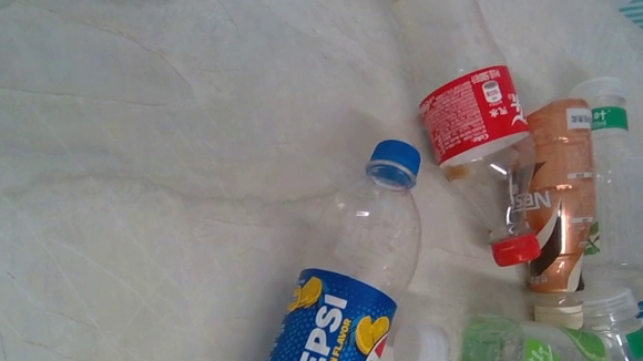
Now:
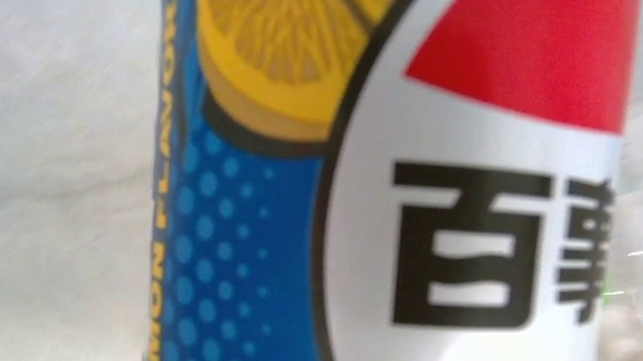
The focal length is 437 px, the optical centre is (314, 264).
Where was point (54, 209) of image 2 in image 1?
[179, 206]
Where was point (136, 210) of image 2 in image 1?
[235, 227]
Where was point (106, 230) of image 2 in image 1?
[210, 234]
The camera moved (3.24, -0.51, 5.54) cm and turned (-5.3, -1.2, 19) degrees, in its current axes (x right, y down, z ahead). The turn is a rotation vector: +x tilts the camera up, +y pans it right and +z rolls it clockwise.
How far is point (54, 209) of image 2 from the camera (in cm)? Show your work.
In image 1: (179, 206)
Lens distortion: small
With the camera's turn undone = (179, 206) rotated by (5.3, 1.2, -19) degrees = (169, 212)
Disparity in x = 169 − 54 = 115 px
Pixels from centre = 169 − 314 = -145 px
Depth = (focal length × move right − pixels from centre × move ahead) / disparity = (437 × 3.24 − (-145) × 5.54) / 115 = (1415.88 − (-803.3)) / 115 = 2219.18 / 115 = 19.3 cm
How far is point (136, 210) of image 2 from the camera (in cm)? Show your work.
In image 1: (235, 227)
Lens distortion: small
With the camera's turn undone = (235, 227) rotated by (5.3, 1.2, -19) degrees = (229, 213)
Disparity in x = 229 − 136 = 93 px
Pixels from centre = 229 − 314 = -85 px
Depth = (focal length × move right − pixels from centre × move ahead) / disparity = (437 × 3.24 − (-85) × 5.54) / 93 = (1415.88 − (-470.9)) / 93 = 1886.78 / 93 = 20.3 cm
